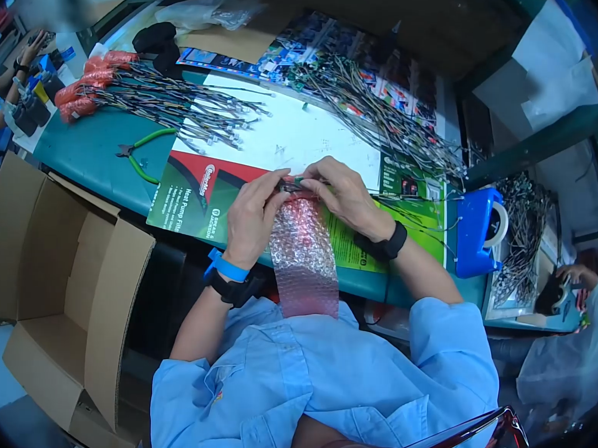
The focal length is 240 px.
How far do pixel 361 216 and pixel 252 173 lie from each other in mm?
193

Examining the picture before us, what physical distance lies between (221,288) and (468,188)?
56.9 centimetres

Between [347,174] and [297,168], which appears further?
[297,168]

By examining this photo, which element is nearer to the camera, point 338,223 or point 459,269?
point 338,223

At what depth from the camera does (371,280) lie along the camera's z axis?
15.70 inches

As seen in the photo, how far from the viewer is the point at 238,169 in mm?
379

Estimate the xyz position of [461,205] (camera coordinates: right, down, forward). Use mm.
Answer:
(398, -44, 475)

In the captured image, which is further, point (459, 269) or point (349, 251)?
point (459, 269)

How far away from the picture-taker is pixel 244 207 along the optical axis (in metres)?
0.307

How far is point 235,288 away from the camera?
0.318 metres

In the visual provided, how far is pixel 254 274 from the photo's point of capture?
36.1 centimetres

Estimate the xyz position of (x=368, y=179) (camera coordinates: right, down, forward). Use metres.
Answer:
(0.136, -0.087, 0.437)

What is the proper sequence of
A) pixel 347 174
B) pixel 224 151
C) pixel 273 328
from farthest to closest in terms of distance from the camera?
pixel 224 151, pixel 273 328, pixel 347 174

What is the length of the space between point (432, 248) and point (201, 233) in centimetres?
44.5

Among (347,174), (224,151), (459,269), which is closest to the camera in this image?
(347,174)

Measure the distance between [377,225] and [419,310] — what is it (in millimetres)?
143

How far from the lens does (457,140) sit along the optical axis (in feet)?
1.632

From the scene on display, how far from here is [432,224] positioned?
1.489 feet

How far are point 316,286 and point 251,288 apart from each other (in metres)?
0.105

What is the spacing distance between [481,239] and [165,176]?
0.644 metres

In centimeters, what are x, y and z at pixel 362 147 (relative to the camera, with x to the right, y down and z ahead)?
(12.8, -15.4, 44.7)

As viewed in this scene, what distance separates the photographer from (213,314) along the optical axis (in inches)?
11.81

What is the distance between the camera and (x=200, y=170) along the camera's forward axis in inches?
14.23
